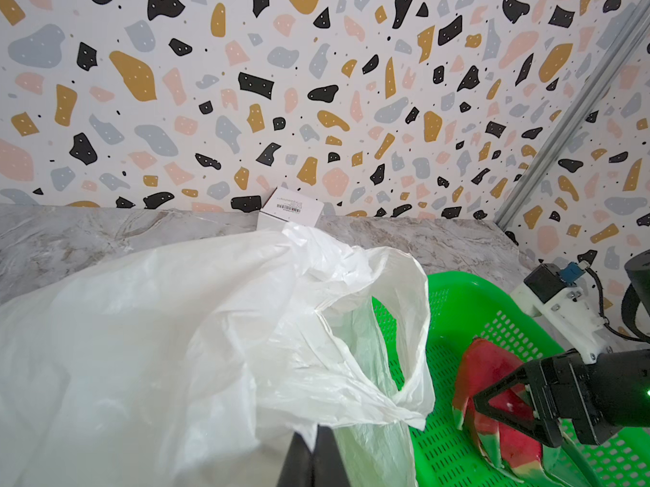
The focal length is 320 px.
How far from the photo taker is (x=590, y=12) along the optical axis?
60.9 cm

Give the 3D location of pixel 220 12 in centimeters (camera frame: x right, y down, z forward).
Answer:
(-13.5, -27.5, 42.8)

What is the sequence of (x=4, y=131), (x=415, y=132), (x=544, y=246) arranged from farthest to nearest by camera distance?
(x=544, y=246), (x=415, y=132), (x=4, y=131)

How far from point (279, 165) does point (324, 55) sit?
0.178 metres

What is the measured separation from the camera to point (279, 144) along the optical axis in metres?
0.563

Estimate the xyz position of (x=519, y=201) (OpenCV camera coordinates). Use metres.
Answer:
(0.494, -0.095, 0.839)

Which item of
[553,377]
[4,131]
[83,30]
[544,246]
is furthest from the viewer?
[544,246]

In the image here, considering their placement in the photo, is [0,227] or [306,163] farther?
[306,163]

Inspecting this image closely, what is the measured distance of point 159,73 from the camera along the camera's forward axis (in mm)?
443

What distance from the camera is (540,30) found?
59.7cm

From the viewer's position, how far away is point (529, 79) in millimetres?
650

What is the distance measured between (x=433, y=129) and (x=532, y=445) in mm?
516

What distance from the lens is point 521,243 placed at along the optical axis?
2.767ft

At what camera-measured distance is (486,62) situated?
60.0 centimetres

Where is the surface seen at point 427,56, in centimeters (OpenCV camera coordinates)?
(16.9, -28.7, 55.7)

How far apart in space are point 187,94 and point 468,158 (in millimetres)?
572

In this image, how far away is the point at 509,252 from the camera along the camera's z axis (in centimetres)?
75.1

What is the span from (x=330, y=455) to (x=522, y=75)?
0.760 metres

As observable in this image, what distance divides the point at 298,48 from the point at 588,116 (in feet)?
2.127

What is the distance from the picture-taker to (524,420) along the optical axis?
303 millimetres

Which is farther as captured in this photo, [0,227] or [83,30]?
[0,227]

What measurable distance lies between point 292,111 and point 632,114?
0.662 m

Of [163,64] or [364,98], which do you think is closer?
[163,64]
